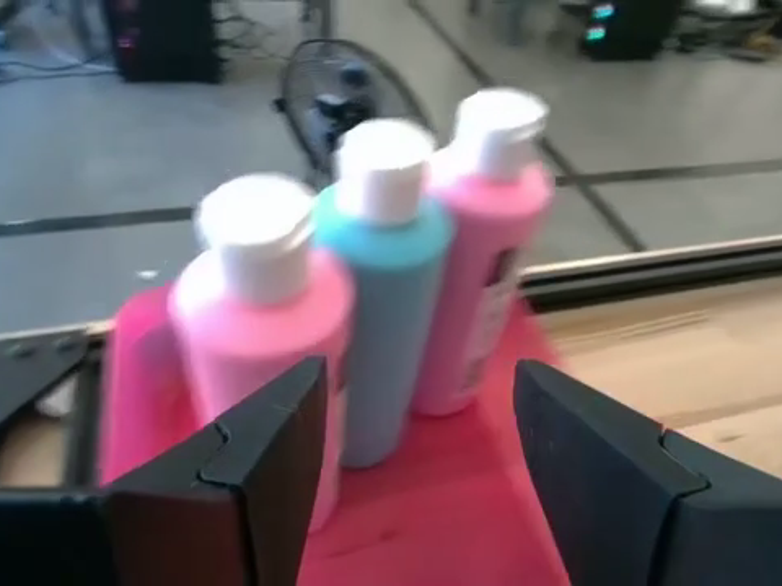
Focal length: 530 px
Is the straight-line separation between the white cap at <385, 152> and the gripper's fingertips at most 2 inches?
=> No
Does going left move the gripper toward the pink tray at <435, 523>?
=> No
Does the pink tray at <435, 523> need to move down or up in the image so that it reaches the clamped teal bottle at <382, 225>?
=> up
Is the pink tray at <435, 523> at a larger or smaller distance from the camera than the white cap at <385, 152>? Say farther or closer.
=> farther
